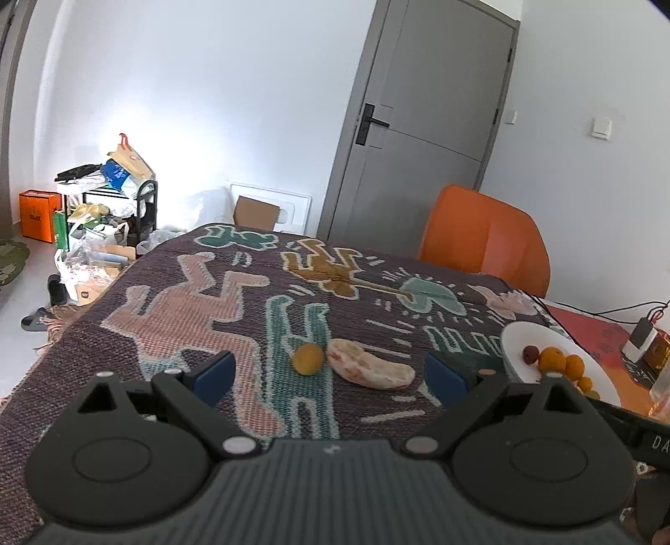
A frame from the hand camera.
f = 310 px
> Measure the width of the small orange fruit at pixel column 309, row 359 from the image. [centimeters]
It measures about 3.0 centimeters.
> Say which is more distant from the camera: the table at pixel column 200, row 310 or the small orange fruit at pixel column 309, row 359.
The table, it's more distant.
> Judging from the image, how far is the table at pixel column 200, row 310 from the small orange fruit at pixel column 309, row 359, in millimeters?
I get 130 millimeters.
